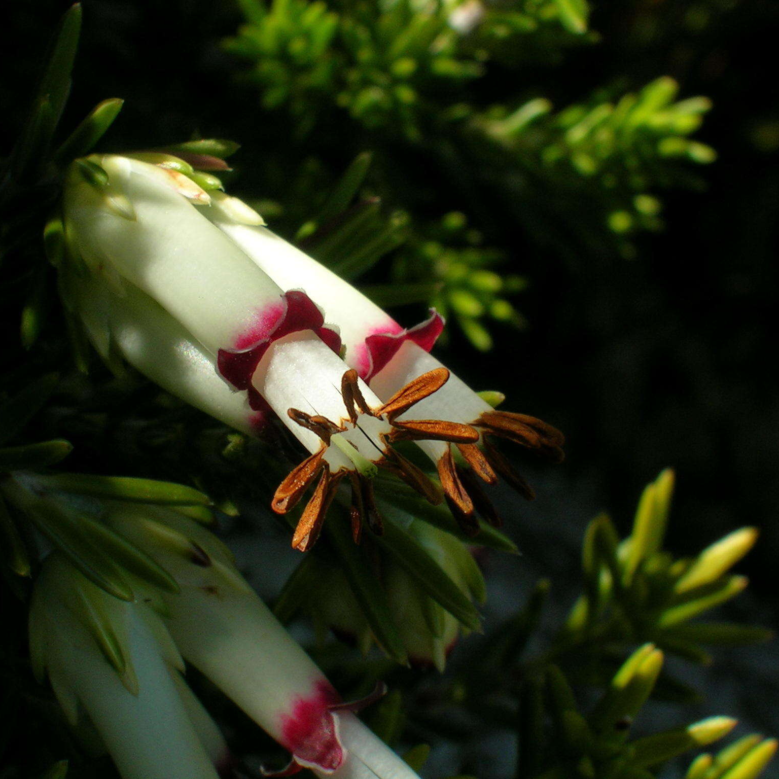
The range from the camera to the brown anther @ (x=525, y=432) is 6.5 cm.
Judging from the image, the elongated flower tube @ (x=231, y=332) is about 2.4 cm long.
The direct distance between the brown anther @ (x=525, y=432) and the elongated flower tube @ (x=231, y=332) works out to 1.5 cm.
